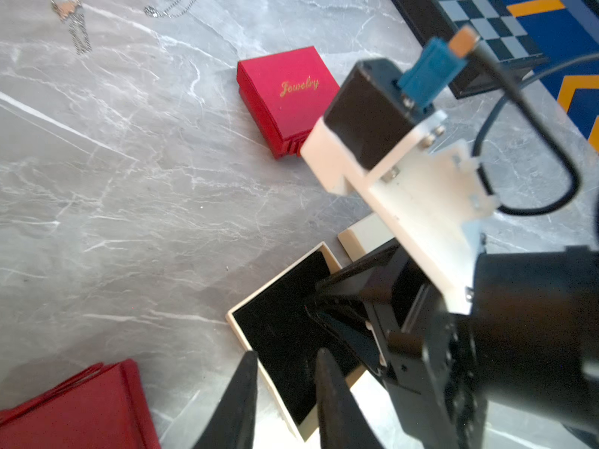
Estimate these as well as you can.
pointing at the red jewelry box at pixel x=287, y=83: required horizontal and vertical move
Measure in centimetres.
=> 0.1 left and 8.9 up
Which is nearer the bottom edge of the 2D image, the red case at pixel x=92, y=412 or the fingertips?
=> the red case at pixel x=92, y=412
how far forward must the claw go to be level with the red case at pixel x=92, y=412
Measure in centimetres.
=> 1.1
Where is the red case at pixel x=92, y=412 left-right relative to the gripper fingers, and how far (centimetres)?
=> 10.0 left
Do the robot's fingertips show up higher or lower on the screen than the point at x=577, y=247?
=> lower
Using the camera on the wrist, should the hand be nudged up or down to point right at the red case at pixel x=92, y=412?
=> down
